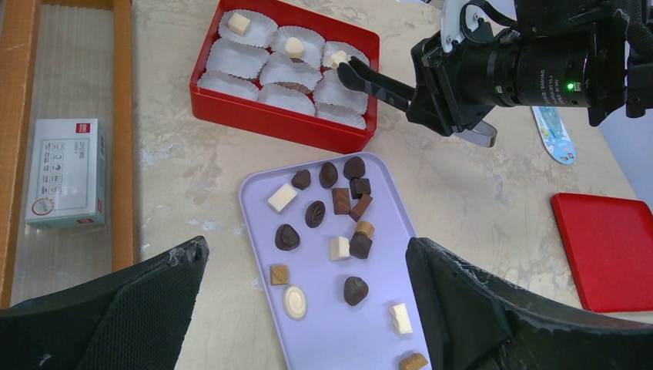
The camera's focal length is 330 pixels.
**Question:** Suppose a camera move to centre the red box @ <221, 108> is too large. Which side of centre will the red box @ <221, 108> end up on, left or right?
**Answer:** right

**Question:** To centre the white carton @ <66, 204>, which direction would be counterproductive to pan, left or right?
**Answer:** right

